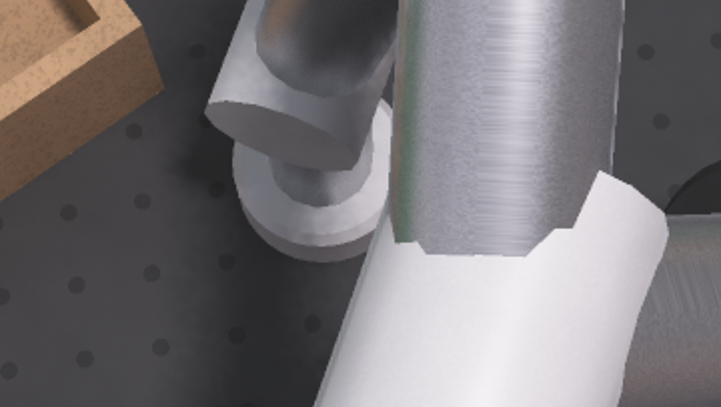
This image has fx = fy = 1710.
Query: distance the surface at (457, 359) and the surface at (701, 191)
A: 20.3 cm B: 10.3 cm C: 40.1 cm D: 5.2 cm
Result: B
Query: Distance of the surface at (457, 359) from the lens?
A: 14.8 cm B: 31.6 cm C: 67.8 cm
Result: B
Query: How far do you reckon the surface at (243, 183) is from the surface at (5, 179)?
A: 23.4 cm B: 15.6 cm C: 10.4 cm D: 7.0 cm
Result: C
